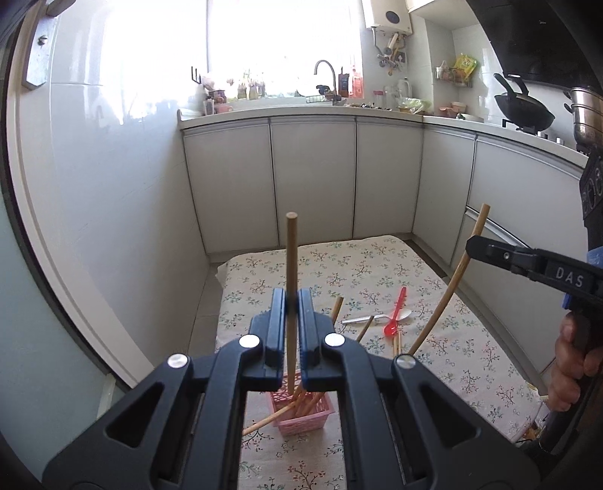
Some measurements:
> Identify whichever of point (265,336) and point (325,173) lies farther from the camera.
point (325,173)
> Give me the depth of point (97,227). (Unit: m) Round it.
0.35 meters
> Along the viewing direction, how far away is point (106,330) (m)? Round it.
0.22 meters
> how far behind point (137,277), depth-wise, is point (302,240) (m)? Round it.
0.66 meters
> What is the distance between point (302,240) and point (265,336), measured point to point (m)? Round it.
1.08 meters
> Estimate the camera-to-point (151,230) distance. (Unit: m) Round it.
0.59 meters
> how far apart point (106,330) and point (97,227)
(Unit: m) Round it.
0.24 meters
